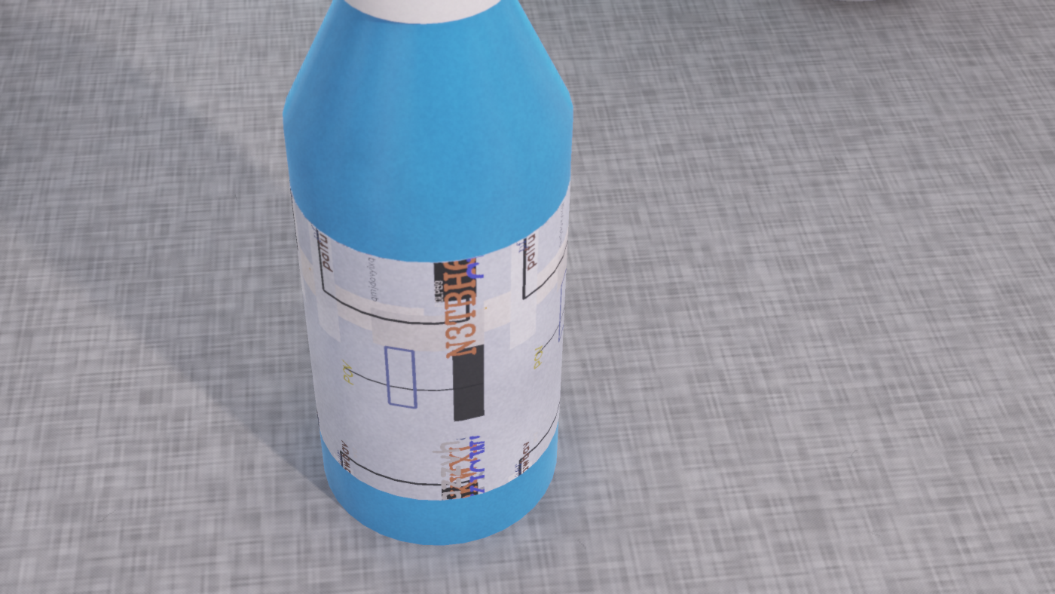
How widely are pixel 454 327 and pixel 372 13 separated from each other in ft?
0.20

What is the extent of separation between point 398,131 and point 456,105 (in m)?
0.01

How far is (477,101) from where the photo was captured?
240mm

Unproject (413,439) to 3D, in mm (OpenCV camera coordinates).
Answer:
(-22, 27, 283)

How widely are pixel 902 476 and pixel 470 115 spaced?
0.461ft

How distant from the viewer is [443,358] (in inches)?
10.55

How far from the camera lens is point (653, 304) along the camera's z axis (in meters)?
0.36

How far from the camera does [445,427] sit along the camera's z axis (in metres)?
0.28

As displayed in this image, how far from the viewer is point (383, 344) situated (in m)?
0.27

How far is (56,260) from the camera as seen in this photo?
0.37 m

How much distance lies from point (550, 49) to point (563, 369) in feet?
0.43

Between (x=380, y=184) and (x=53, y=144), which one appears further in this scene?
(x=53, y=144)

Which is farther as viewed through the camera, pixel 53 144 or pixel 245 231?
pixel 53 144

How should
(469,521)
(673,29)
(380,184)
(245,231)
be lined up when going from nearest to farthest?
1. (380,184)
2. (469,521)
3. (245,231)
4. (673,29)

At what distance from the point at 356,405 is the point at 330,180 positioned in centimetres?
5.5

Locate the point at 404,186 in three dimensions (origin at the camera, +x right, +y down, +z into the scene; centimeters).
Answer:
(-2.0, -1.8, 24.2)

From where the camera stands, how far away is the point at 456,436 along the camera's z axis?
0.929 feet

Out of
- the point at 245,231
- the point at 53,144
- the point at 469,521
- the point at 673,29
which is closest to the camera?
the point at 469,521

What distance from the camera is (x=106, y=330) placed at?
0.35m

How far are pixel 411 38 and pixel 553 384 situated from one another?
8.8 cm

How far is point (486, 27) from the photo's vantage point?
238mm

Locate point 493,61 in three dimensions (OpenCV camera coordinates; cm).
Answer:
(-0.6, -3.8, 24.0)

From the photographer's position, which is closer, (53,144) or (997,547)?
(997,547)
